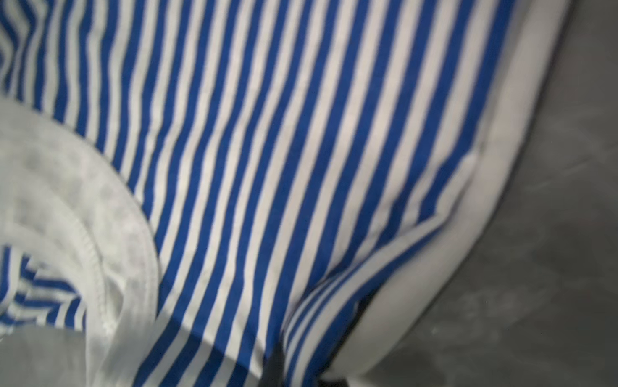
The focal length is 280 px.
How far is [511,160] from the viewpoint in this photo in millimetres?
90

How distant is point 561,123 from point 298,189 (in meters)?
0.08

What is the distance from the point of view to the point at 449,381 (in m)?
0.10

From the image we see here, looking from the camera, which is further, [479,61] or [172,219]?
[172,219]

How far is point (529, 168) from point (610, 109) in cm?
2.3

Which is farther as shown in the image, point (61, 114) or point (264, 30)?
point (61, 114)

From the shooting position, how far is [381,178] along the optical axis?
0.310 feet

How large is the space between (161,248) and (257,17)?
0.09 metres

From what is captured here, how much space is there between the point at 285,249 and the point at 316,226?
1.5 cm

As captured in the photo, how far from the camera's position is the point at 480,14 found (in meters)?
0.08

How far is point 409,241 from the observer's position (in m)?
0.09

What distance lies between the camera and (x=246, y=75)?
0.314ft

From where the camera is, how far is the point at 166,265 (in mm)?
119

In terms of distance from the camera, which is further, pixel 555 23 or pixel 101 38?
pixel 101 38

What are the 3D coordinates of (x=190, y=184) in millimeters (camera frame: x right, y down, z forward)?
(-46, -3, 107)

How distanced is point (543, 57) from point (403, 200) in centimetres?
5.3

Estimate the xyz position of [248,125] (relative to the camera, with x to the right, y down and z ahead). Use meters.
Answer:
(-0.021, -0.022, 0.098)

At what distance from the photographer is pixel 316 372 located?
8.0 centimetres

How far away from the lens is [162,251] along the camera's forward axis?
0.12 m

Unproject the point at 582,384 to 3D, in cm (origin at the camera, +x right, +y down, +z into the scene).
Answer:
(8.0, 5.3, 8.7)
